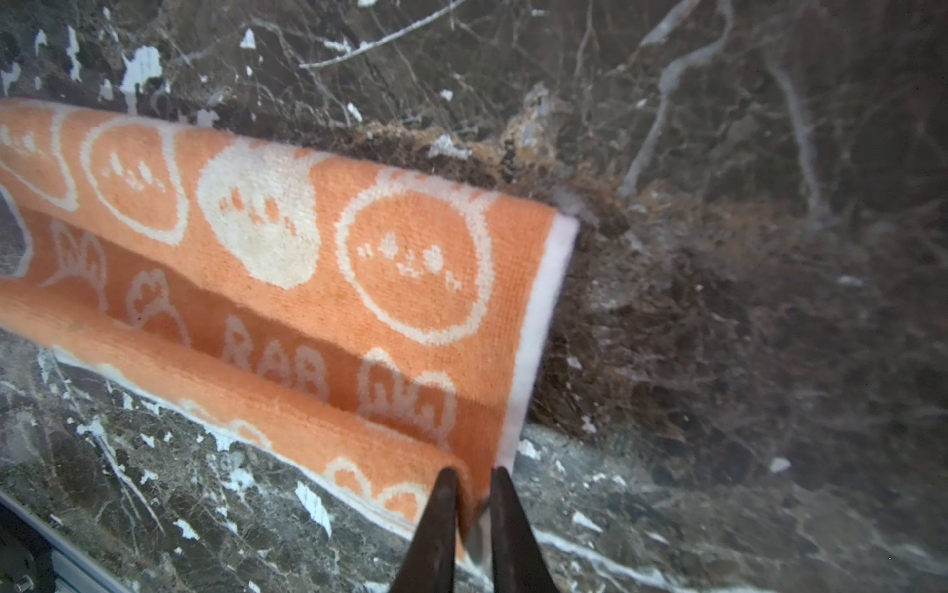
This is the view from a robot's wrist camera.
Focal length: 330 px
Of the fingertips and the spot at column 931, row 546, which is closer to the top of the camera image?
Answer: The fingertips are nearer the top of the camera image than the spot at column 931, row 546.
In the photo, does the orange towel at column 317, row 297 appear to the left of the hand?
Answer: yes
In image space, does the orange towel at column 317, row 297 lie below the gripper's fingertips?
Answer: No.
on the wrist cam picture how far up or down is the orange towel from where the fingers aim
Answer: Looks like 3.7 cm up.
